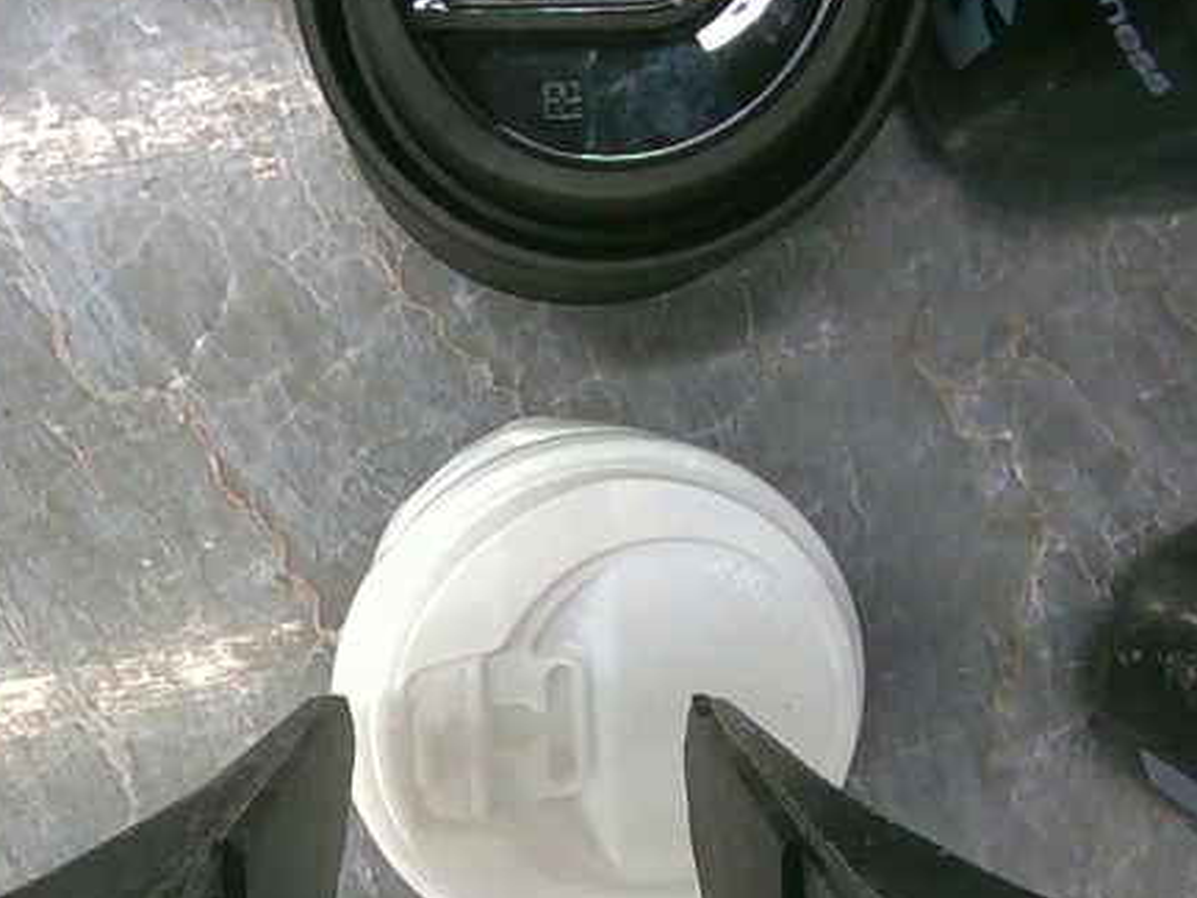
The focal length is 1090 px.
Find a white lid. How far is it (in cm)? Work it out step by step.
Position in the image: (558, 591)
Endpoints: (404, 877), (766, 487)
Apparent size = sqrt((766 - 404)**2 + (877 - 487)**2) = 532 px
True size ~ 8.8 cm
Depth = focal length * true size / apparent size = 1090 * 8.8 / 532 = 18.0 cm
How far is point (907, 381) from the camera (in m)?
0.20
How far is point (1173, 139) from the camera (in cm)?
12.9
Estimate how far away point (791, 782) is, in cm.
11.2
